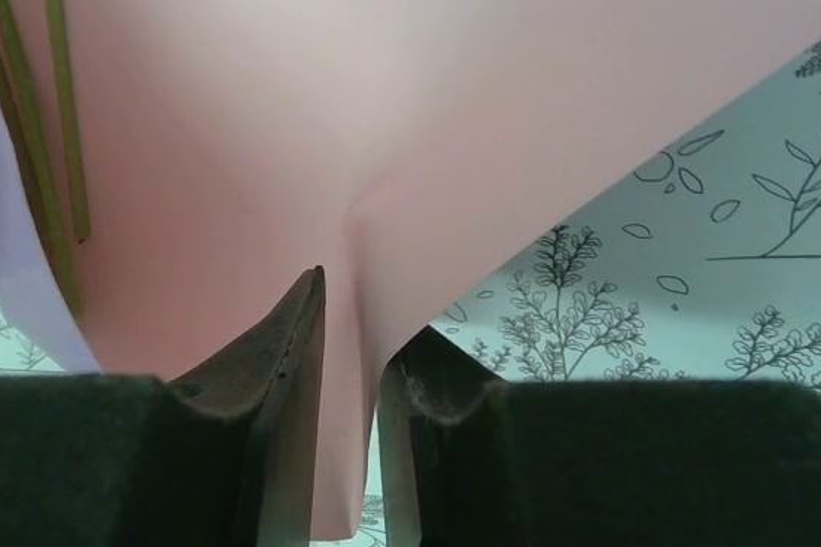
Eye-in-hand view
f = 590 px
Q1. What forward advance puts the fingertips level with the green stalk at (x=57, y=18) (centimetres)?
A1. 10.1 cm

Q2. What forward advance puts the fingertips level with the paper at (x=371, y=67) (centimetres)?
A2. 4.9 cm

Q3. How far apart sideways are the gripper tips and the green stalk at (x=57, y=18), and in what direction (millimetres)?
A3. left by 103 mm

